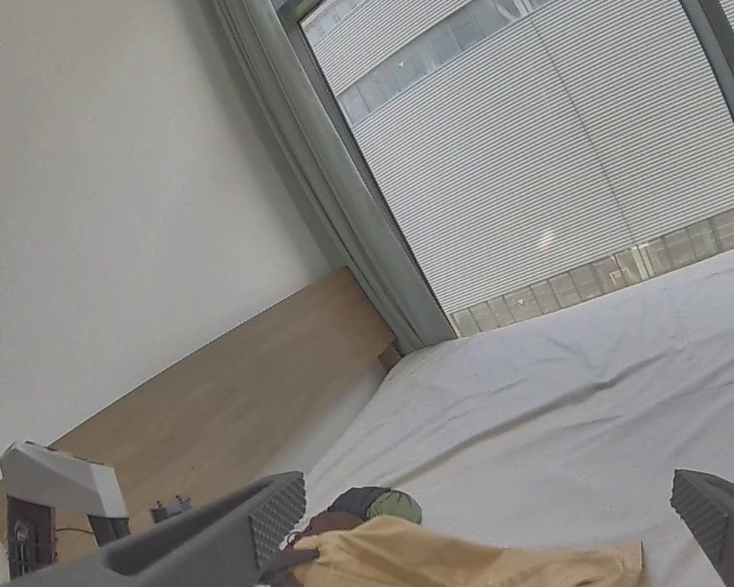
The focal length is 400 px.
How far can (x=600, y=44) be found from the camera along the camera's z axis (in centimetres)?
105.2

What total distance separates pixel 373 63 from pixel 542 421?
149.3 centimetres

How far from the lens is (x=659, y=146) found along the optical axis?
1057mm

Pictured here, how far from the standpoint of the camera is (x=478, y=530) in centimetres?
63.0

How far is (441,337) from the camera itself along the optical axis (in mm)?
1693

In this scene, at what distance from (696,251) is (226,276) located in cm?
167.3

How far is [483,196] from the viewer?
4.867 feet

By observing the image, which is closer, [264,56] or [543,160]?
[543,160]

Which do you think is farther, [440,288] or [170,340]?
[440,288]

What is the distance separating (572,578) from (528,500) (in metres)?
0.280

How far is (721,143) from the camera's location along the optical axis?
929mm

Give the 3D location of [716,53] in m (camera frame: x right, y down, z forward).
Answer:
(1.006, -0.746, 0.785)

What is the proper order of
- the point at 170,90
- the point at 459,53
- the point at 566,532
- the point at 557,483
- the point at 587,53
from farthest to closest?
the point at 170,90 > the point at 459,53 > the point at 587,53 > the point at 557,483 > the point at 566,532

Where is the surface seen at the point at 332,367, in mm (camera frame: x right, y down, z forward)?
(-135, 273, 1539)

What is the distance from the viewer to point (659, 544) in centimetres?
38.4

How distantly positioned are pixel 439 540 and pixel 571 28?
1.492 m

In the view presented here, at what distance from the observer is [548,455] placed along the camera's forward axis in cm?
69.3

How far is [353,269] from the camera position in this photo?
5.778 ft

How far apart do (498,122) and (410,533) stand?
53.29 inches

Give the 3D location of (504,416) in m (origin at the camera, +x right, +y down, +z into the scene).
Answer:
(0.317, 0.301, 0.909)

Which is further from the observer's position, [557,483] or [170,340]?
[170,340]

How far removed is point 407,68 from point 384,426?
4.340 feet

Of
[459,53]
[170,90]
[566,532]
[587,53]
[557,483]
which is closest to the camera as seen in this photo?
[566,532]
